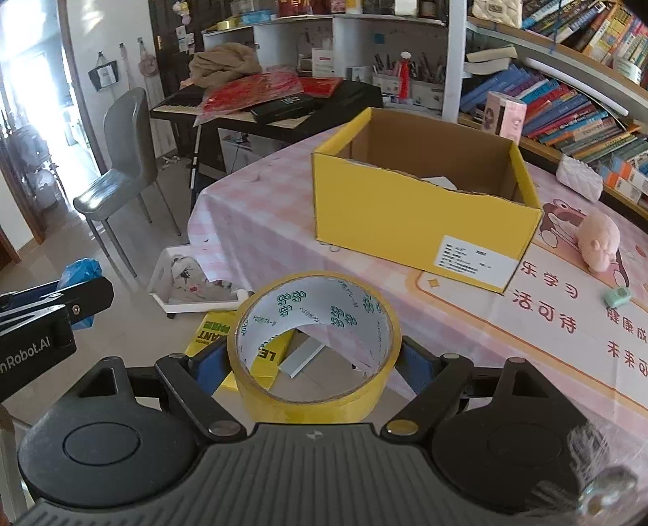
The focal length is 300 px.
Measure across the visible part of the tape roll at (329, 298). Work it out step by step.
Actual span ~ 6.9 cm
Edge pixels: (227, 348), (399, 348)
Span in the image = 399 - 227 = 172 px
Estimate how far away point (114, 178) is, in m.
1.31
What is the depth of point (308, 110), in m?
0.70
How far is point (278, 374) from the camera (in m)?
1.00
